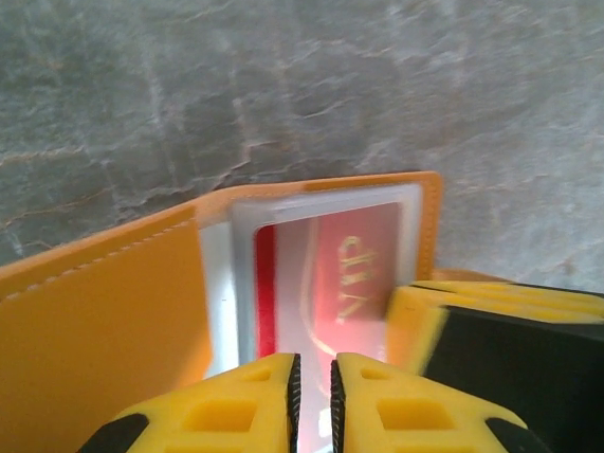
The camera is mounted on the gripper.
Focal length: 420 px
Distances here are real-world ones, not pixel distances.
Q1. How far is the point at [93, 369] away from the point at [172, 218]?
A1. 4.0 centimeters

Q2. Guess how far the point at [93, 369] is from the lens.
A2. 9.4 centimeters

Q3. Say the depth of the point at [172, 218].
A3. 11.0 centimeters

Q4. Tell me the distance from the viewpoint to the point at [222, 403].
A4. 7.2 centimeters

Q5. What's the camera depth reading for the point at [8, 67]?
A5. 8.6 centimeters

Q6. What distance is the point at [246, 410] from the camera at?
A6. 7.0 centimeters

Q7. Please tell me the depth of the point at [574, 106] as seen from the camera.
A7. 19.3 centimeters

